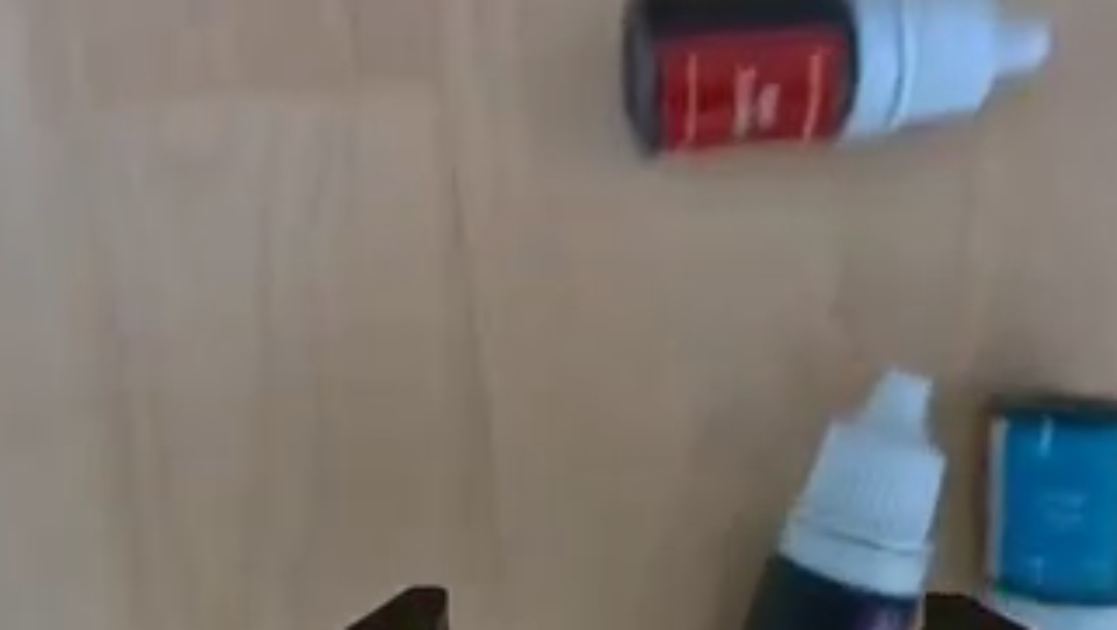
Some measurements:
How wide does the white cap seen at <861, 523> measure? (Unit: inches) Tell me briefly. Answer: Close to 0.6 inches.
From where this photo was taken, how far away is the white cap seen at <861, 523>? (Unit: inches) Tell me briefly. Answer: Close to 5.4 inches.
